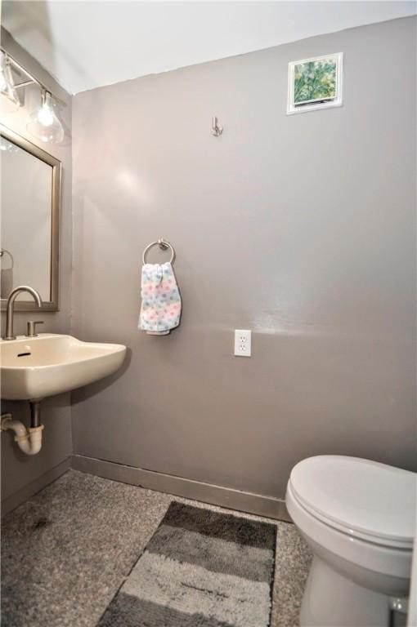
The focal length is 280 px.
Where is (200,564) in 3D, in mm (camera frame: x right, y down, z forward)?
(-29, 935, 1039)

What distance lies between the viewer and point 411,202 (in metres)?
1.10

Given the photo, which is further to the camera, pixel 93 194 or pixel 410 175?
pixel 93 194

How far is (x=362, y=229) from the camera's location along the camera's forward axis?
1.16 metres

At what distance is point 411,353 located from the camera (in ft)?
3.63

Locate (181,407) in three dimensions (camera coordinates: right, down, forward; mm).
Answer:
(-137, 473, 1400)

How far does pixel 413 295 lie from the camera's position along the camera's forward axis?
1100 millimetres

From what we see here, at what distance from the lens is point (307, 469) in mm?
926

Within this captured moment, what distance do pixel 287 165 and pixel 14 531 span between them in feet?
6.37

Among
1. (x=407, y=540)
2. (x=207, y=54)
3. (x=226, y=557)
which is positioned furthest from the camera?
(x=207, y=54)

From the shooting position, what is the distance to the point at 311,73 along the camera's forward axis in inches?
47.6

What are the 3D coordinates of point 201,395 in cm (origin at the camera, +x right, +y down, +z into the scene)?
(-3, 40, 137)

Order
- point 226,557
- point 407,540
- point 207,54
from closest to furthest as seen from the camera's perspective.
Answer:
1. point 407,540
2. point 226,557
3. point 207,54

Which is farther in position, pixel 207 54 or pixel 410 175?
pixel 207 54

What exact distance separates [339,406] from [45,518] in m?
1.37

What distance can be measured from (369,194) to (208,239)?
2.30 feet

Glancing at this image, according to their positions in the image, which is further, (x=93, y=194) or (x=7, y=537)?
(x=93, y=194)

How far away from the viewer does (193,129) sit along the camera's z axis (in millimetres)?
1360

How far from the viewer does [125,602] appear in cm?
89

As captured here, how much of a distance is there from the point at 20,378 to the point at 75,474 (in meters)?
0.98

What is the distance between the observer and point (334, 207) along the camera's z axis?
1.18 meters

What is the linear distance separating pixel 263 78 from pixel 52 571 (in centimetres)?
215

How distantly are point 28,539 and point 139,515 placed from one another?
1.43 ft
